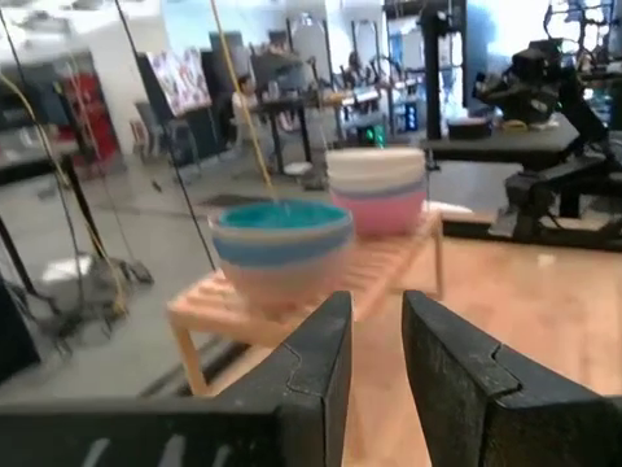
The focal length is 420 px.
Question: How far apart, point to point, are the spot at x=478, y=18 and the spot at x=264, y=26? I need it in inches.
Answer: ~181.6 inches

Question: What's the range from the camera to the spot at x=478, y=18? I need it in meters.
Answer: ~1.191 meters

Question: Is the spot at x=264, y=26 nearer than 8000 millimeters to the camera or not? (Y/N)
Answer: Y

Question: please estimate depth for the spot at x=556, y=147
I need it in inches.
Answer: ~43.5 inches

